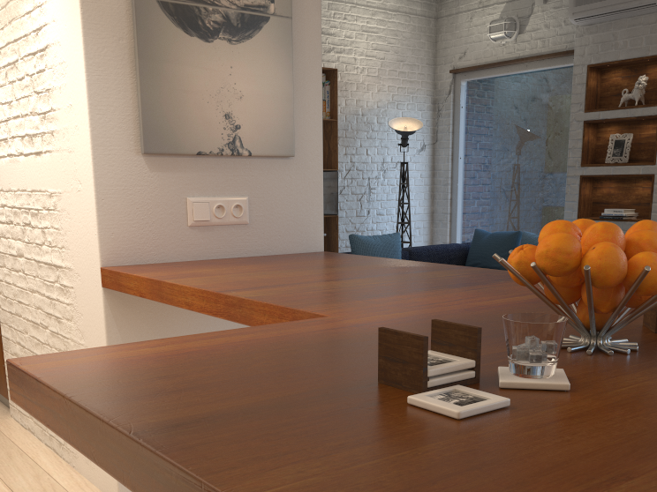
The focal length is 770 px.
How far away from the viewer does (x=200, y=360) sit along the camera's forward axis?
126 cm

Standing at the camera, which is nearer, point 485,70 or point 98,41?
point 98,41

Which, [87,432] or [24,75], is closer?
[87,432]

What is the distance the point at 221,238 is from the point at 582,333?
6.42 feet

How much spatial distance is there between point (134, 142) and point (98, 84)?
22cm

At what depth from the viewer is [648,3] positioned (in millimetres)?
6002

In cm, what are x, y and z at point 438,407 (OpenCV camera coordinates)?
(14, 20, 94)

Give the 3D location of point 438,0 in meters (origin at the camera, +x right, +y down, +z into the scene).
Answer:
(1.11, -2.43, 8.22)

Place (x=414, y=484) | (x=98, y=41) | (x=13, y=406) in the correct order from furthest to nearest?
(x=13, y=406), (x=98, y=41), (x=414, y=484)

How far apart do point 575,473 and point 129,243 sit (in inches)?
92.0

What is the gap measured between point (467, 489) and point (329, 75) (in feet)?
21.7

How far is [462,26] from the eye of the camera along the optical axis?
26.2ft

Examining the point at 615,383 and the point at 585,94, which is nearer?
the point at 615,383

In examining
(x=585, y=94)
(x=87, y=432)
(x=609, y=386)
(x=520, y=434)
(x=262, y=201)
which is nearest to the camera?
(x=520, y=434)

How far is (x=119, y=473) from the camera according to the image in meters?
0.91

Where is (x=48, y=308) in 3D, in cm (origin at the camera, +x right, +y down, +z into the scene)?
(-121, 27, 333)

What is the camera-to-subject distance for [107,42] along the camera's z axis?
2.78 meters

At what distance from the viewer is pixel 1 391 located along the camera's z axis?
415 cm

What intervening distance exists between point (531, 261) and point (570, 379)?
10.1 inches

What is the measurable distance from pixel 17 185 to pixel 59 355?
2.43 metres

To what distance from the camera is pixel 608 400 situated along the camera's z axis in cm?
100

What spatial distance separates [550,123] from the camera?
727cm

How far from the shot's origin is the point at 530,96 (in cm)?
744
